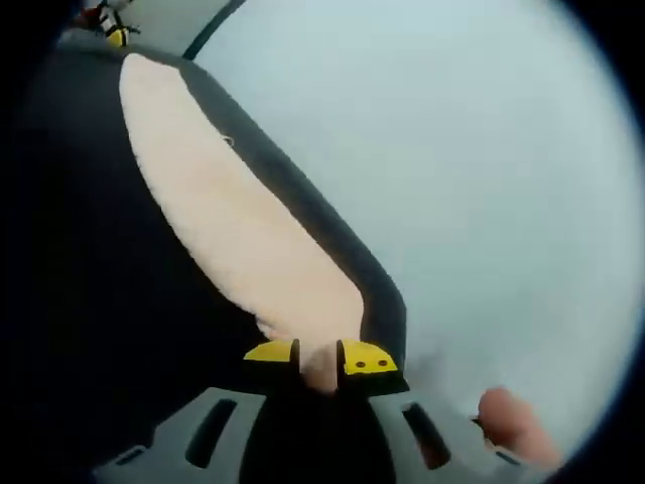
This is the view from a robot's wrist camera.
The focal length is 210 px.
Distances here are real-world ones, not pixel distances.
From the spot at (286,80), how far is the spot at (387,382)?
That's roughly 66.2cm.

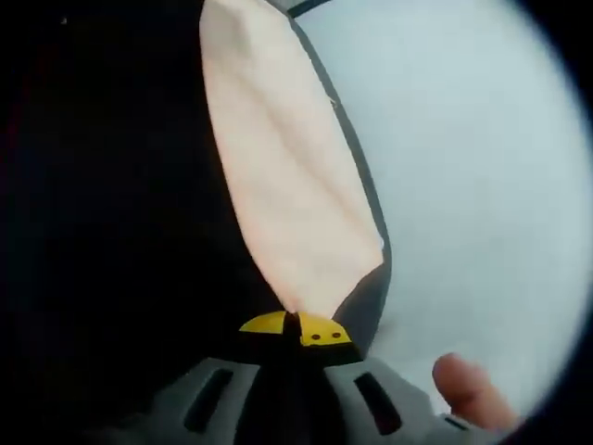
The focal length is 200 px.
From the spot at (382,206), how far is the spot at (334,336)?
That's roughly 55.4cm.

